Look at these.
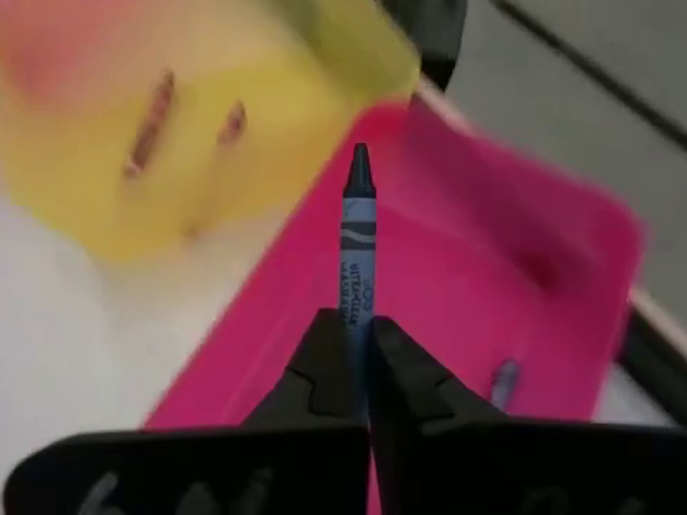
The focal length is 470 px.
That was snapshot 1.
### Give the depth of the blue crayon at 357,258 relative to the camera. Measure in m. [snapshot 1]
0.103 m.

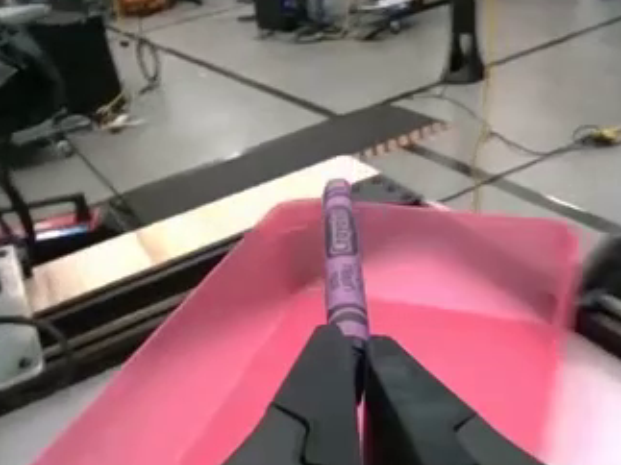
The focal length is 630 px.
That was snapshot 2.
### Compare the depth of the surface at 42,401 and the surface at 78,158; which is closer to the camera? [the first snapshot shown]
I'd say the surface at 42,401.

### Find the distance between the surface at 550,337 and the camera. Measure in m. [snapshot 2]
The camera is 0.364 m from the surface at 550,337.

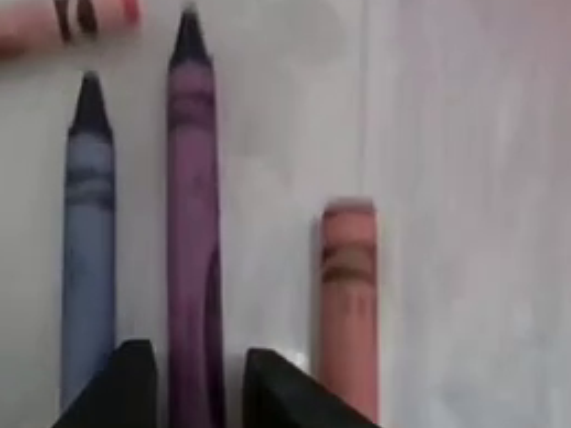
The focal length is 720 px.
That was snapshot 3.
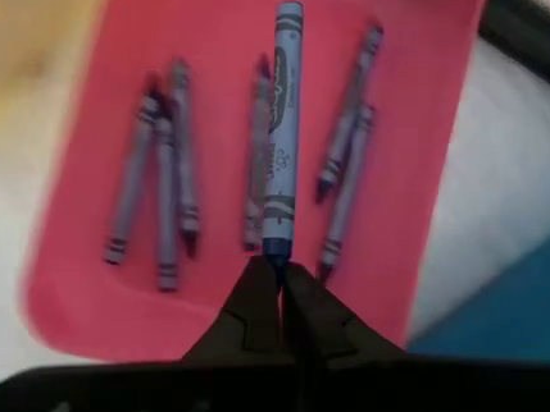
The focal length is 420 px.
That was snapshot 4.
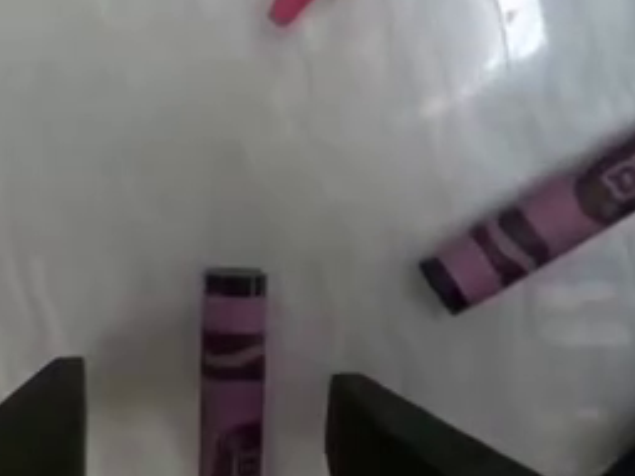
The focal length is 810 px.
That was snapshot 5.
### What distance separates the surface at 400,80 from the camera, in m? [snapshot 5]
0.105 m from the camera.

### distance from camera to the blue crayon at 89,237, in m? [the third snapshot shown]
About 0.106 m from the camera.

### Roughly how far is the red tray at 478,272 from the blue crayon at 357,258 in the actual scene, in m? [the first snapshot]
Looks like 0.156 m.

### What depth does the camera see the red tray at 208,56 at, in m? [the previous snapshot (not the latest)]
Maybe 0.197 m.

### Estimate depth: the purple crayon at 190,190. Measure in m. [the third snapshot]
0.110 m or so.

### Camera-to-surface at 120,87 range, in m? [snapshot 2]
It's about 3.514 m away.

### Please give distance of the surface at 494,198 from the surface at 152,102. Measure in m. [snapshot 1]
They're about 0.216 m apart.

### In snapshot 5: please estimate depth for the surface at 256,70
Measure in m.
0.104 m, roughly.

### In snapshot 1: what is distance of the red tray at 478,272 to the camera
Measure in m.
Somewhere near 0.244 m.

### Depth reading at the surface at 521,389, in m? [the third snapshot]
0.116 m.

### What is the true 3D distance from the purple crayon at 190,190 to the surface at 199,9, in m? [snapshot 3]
They're about 0.036 m apart.

